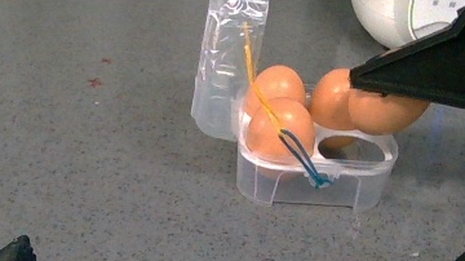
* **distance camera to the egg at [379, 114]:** 11.7 inches
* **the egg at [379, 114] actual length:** 1.5 inches
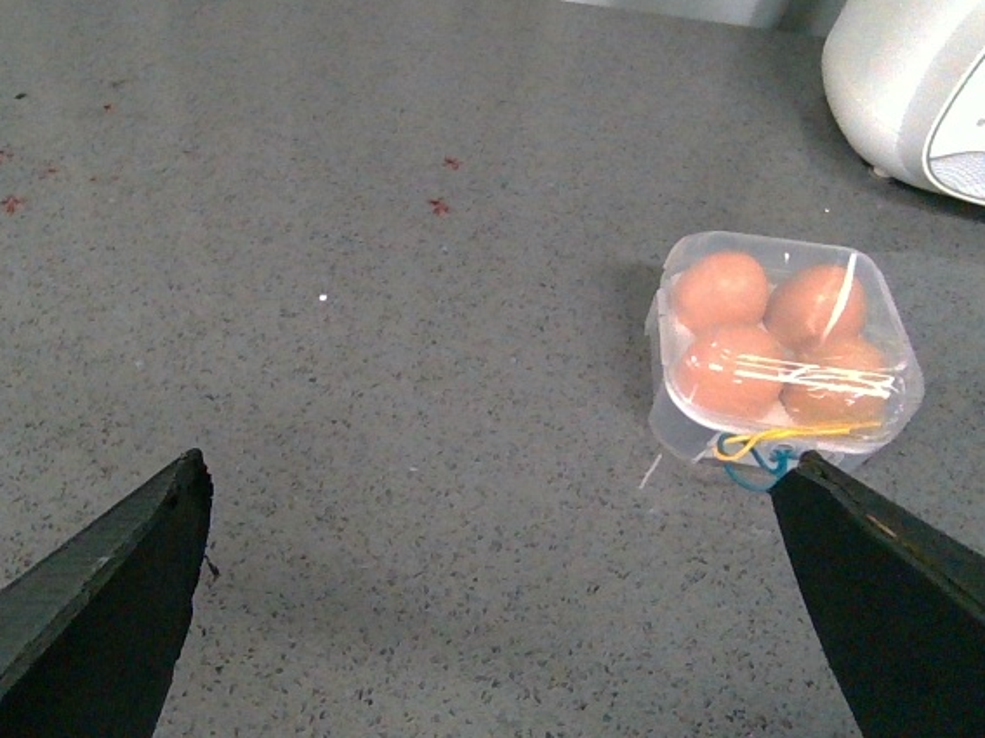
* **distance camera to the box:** 11.5 inches
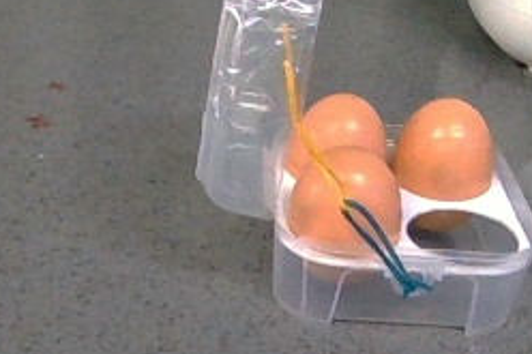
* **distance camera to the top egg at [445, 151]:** 13.3 inches
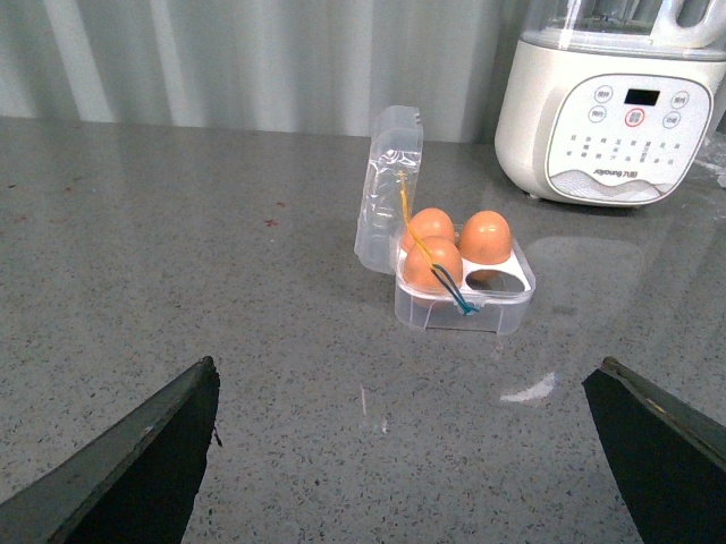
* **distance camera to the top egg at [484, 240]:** 13.3 inches
